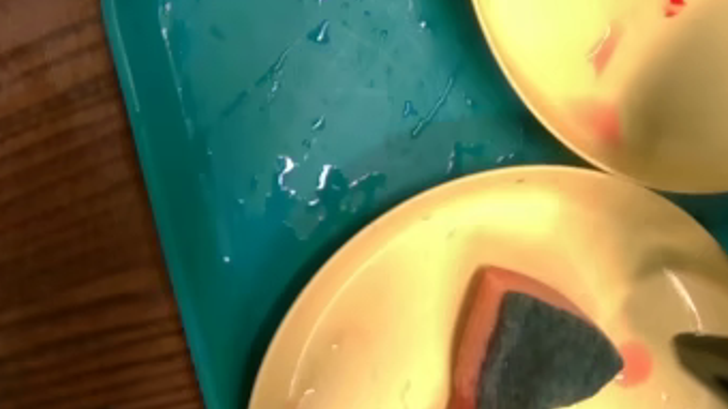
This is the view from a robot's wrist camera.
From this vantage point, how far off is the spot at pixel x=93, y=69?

215 mm

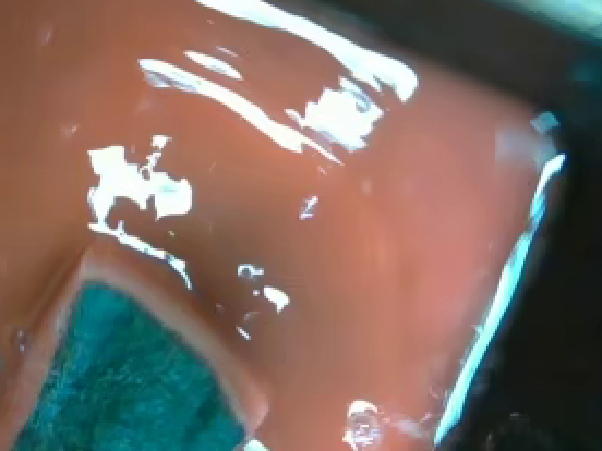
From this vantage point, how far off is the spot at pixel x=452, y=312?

176 mm

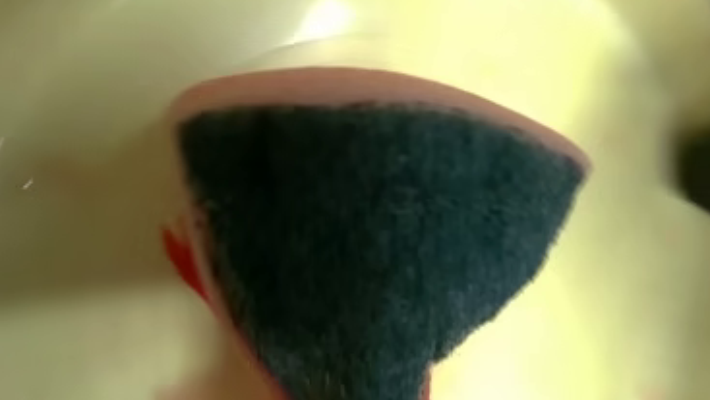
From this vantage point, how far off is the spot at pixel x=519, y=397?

151 mm

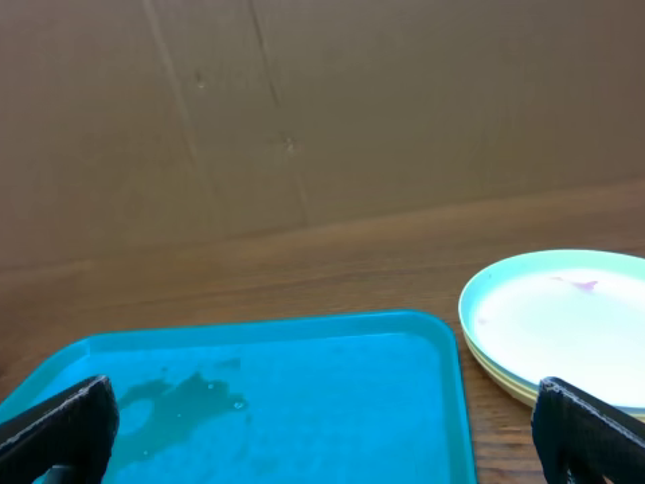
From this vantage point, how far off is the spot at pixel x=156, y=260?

678 mm

